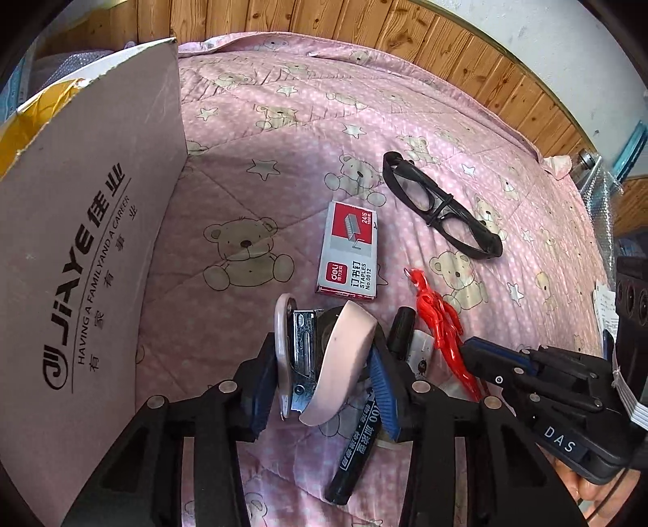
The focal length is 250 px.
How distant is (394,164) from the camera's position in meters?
0.212

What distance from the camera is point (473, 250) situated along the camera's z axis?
19.9 cm

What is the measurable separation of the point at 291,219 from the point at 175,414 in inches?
5.95

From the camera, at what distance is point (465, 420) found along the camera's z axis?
0.061m

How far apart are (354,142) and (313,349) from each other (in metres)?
0.232

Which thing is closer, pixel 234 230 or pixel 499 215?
pixel 234 230

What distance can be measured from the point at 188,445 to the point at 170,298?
0.092 metres

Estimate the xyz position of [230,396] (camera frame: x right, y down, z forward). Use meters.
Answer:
(-0.031, 0.041, 0.072)

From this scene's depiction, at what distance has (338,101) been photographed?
288 mm

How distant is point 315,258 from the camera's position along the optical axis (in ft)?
0.565

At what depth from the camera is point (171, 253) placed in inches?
5.91

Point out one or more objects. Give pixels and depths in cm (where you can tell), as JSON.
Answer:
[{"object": "open cardboard box", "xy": [81, 264]}, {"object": "wooden headboard", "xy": [364, 20]}, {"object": "pink stapler", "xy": [344, 357], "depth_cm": 9.8}]

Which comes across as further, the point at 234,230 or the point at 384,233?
the point at 384,233

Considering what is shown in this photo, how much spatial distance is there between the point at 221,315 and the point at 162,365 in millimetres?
50

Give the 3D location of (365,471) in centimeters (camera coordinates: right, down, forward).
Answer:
(2.5, 11.9, 11.5)

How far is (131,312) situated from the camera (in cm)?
11.3

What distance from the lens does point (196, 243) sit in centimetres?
15.7
